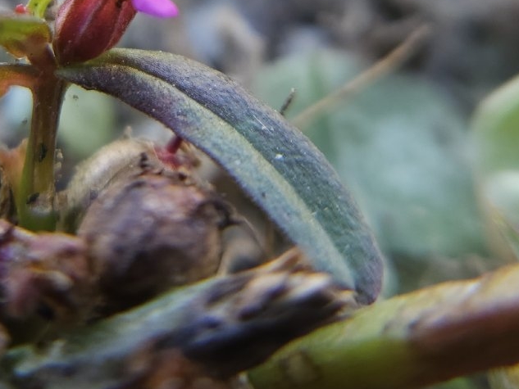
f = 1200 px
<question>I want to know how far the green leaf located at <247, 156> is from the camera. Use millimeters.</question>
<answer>36mm from the camera.</answer>
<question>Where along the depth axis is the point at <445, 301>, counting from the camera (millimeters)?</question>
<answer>Close to 33mm.</answer>
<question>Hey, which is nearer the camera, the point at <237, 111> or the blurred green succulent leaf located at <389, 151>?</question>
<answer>Looks like the point at <237, 111>.</answer>
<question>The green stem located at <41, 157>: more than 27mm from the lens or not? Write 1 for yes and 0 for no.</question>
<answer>1</answer>
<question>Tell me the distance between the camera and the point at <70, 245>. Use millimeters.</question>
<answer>That's 34mm.</answer>
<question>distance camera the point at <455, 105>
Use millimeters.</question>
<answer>It's about 61mm away.</answer>
